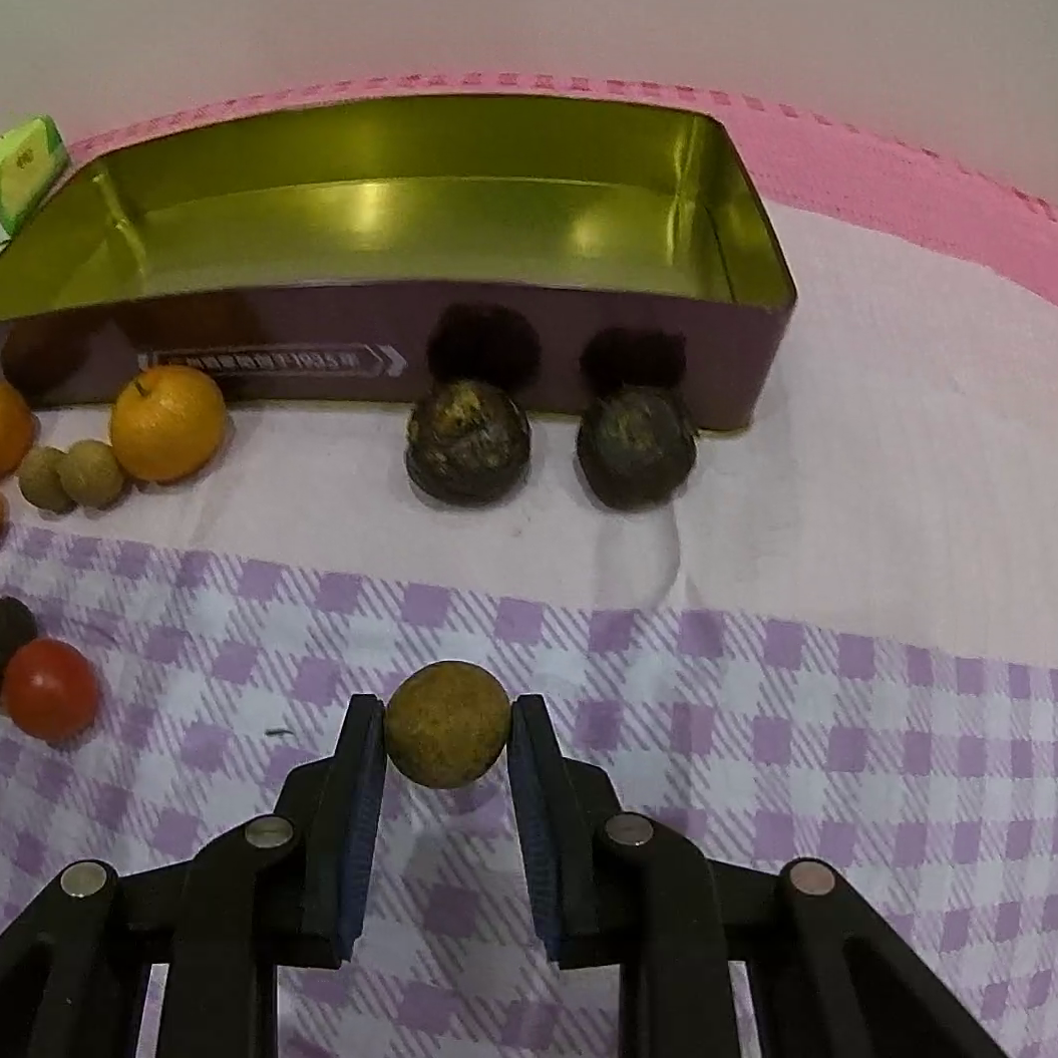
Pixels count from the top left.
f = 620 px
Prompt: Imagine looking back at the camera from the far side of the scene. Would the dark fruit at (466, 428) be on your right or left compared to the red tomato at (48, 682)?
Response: left

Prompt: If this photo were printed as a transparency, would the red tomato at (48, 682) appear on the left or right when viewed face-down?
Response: right

